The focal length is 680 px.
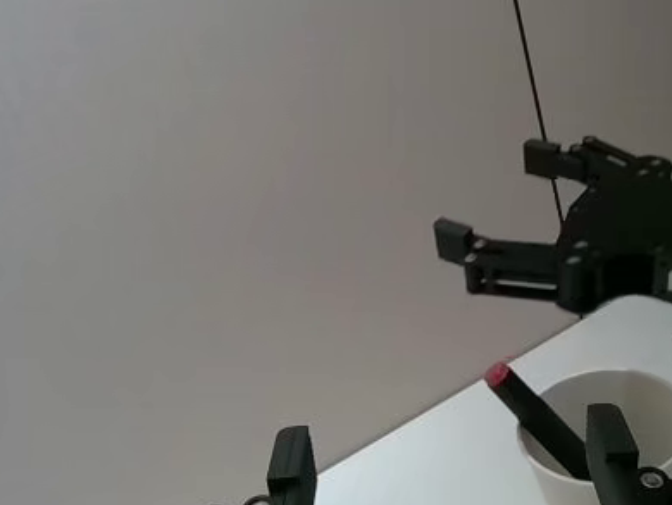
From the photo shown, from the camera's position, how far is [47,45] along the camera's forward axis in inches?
15.87

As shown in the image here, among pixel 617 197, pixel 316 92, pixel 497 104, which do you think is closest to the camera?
pixel 617 197

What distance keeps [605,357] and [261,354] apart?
0.910 ft

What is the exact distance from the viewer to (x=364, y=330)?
52.5cm

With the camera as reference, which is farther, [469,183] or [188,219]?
[469,183]

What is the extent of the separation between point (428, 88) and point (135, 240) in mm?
228

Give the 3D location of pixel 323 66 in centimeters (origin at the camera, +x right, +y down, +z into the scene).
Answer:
(-0.8, -12.7, 46.1)

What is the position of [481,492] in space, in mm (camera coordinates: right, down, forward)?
(100, 163, 465)

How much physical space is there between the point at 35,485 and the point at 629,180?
411 millimetres

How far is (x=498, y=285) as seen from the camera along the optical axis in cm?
27.9

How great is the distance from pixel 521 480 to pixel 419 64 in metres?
0.301

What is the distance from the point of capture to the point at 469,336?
562 millimetres

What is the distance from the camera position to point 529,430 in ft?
1.135

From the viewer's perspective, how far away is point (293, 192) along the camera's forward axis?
477 mm

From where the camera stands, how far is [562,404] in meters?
0.370

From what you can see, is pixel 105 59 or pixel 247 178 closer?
pixel 105 59

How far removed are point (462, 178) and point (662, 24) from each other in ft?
0.765

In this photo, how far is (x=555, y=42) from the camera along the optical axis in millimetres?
519

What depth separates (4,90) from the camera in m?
0.402

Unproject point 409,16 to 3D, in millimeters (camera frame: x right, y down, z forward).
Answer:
(52, -168, 472)

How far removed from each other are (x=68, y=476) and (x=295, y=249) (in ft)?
0.683

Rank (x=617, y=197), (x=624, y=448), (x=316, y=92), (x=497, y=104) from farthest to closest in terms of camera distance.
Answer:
(x=497, y=104), (x=316, y=92), (x=617, y=197), (x=624, y=448)

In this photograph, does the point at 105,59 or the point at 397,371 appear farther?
the point at 397,371
